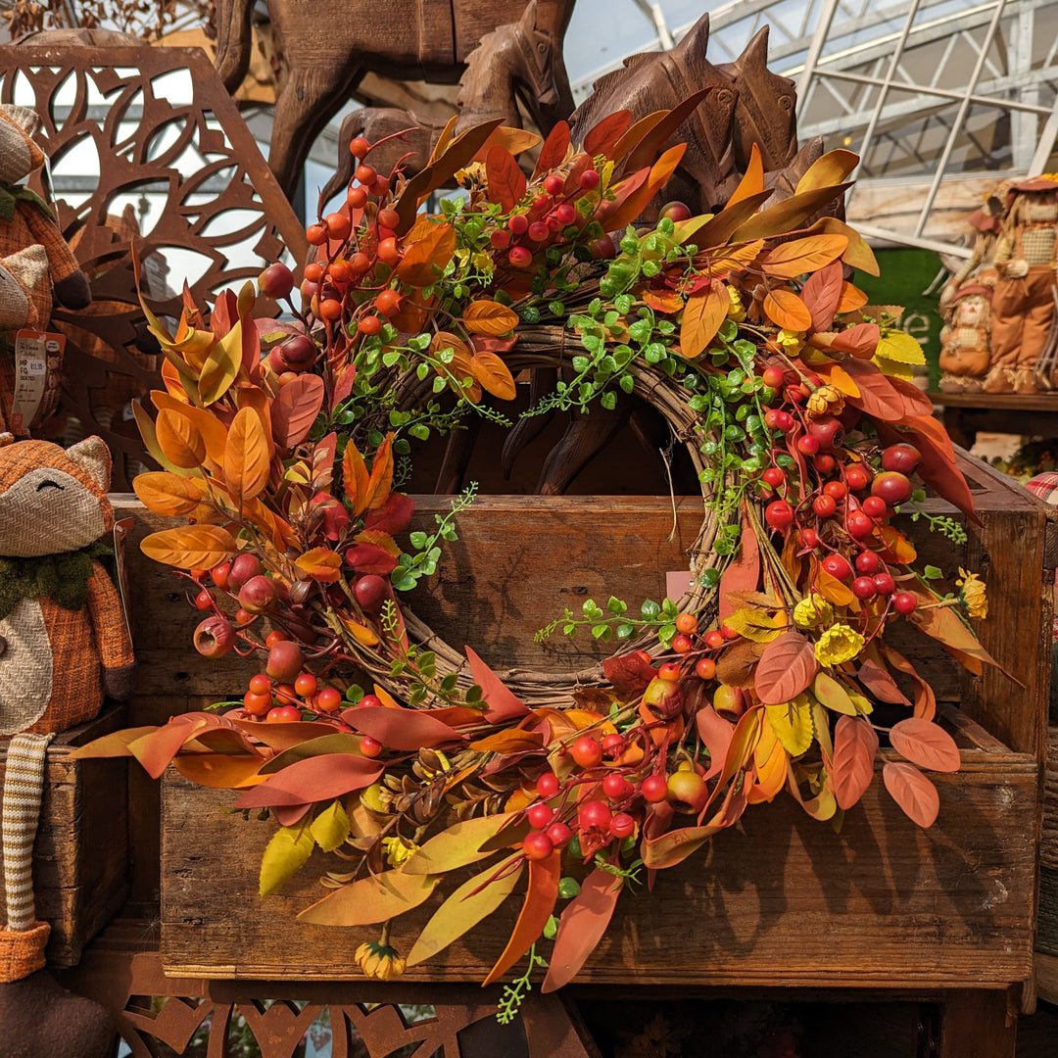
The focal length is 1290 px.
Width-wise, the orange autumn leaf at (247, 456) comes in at 1.1 inches.
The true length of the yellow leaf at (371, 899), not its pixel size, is 3.5 inches.
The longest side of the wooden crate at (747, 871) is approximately 22.7 inches.
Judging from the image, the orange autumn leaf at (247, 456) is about 2.5 inches long.
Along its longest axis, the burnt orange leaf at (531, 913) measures 3.5 inches.
